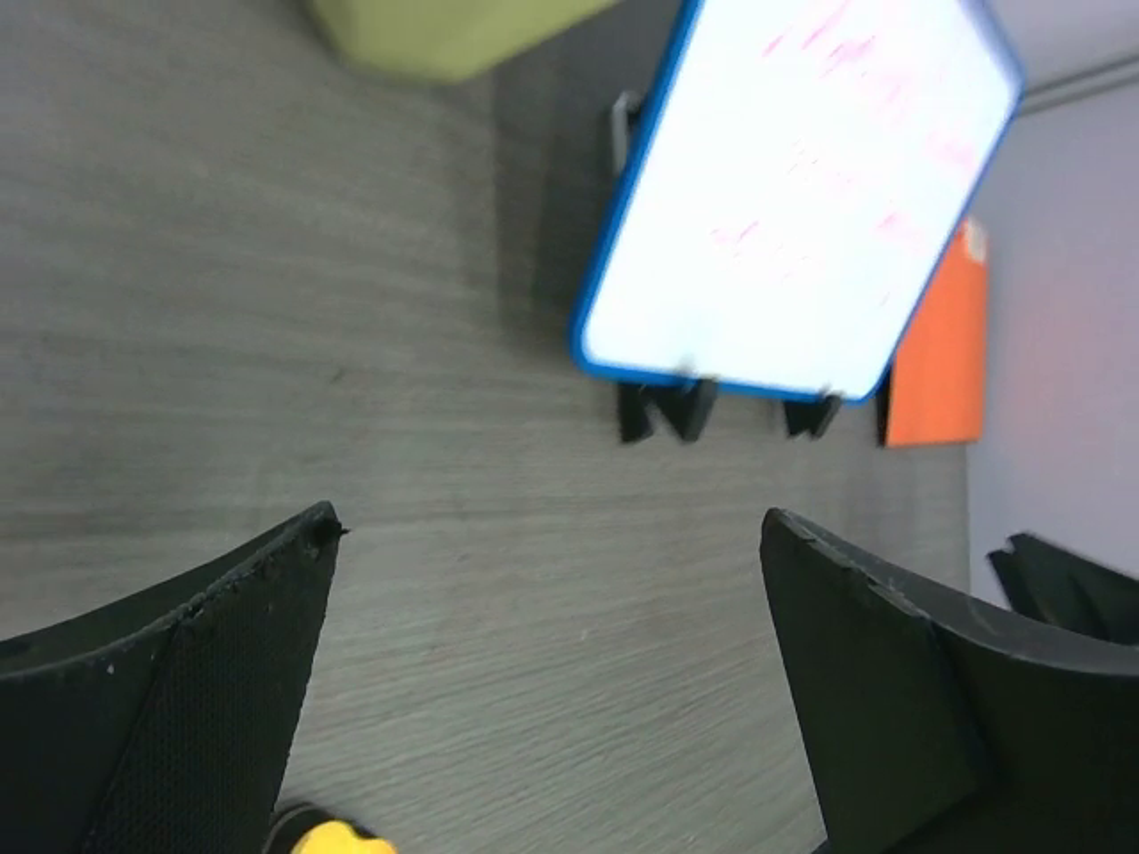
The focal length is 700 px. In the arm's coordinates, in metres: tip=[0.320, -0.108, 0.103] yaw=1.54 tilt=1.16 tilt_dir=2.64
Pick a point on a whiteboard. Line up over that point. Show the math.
Whiteboard: pixel (821, 134)
Going straight down, the gripper lands at: (327, 506)
Offset right in the picture ≈ 0.181 m
Offset up in the picture ≈ 0.161 m
Picture right, in the arm's axes = (cos(yaw), sin(yaw)) = (cos(1.54), sin(1.54)) = (0.031, 1.000)
Picture up, in the arm's axes = (-sin(yaw), cos(yaw)) = (-1.000, 0.031)
Move = offset right × picture right + offset up × picture up = 0.181 × (0.031, 1.000) + 0.161 × (-1.000, 0.031) = (-0.155, 0.186) m
Target = tip + move = (0.320, -0.108) + (-0.155, 0.186) = (0.165, 0.078) m
Length of the move = √((-0.155)² + 0.186²) = 0.242 m
Lined up before the move (within 0.02 m)? 0.242 ≥ 0.02, so no
